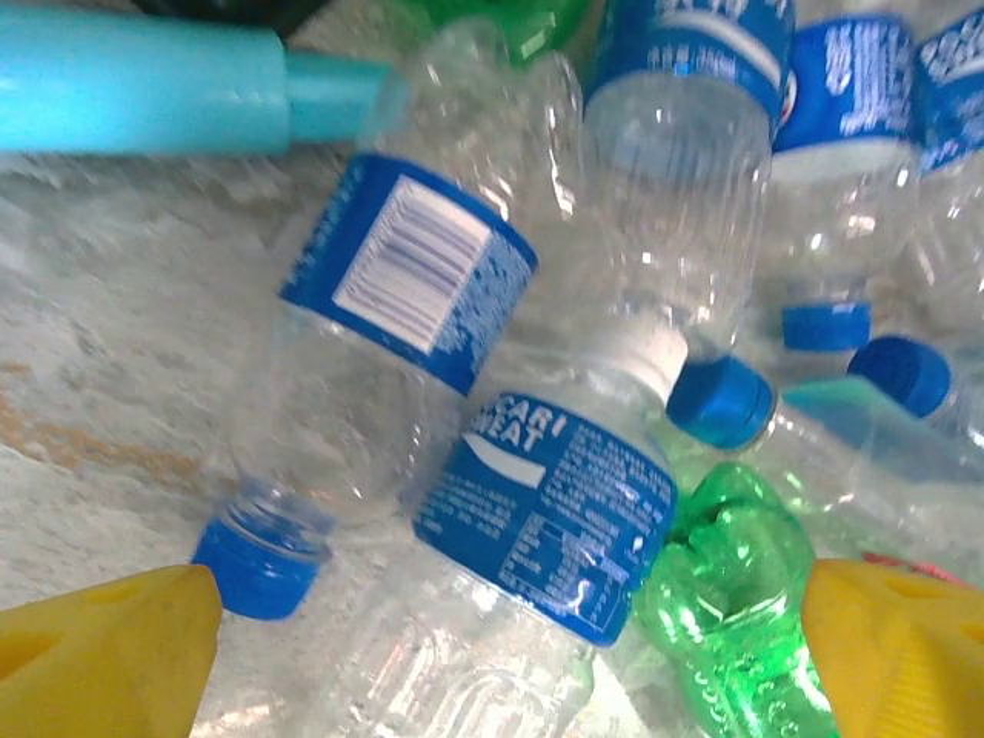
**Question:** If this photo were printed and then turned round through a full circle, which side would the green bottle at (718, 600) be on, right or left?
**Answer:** right

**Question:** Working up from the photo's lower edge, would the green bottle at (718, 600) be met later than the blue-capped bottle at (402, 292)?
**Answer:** no

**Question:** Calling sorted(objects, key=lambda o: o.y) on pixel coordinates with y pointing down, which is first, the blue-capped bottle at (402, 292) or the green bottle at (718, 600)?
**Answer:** the blue-capped bottle

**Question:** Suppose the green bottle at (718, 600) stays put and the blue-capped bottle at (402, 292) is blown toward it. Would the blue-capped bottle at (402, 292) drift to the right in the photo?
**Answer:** yes

